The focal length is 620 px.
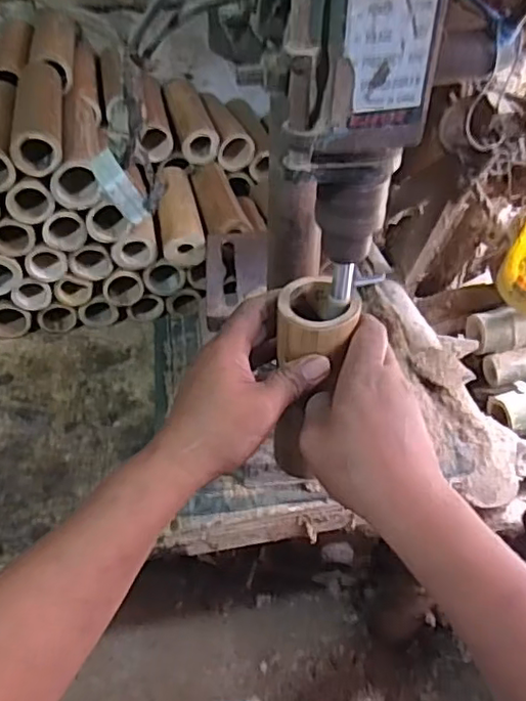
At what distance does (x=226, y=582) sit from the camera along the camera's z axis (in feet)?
3.533

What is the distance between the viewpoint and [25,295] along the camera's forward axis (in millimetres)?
772

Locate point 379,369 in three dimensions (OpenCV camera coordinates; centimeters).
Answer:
(7.2, 1.2, 40.0)

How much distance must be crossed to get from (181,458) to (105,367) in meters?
0.422

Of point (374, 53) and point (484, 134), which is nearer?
point (374, 53)

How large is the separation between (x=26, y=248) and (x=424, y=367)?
0.492 m

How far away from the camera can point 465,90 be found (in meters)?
0.713

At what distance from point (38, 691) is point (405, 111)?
36.4 centimetres

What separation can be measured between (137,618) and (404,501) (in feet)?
2.795

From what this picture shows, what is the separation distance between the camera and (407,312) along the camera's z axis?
33.31 inches

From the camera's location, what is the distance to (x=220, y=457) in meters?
0.391

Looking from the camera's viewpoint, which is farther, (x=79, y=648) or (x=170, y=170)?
(x=170, y=170)

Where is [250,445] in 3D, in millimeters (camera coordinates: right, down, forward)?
(-9, 61, 395)

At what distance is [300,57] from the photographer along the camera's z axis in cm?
28.8

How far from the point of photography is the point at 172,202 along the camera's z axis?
31.00 inches

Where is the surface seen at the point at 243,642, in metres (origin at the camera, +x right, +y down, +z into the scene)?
(-0.037, 0.493, 1.048)

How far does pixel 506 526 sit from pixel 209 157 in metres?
0.647

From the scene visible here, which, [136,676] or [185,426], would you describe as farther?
[136,676]

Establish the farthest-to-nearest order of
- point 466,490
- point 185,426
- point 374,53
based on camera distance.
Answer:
point 466,490 → point 185,426 → point 374,53

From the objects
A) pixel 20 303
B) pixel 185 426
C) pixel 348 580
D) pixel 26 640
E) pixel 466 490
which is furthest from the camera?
pixel 348 580

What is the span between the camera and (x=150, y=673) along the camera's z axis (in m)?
1.013

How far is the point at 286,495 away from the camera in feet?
2.104

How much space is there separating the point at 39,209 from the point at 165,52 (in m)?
0.414
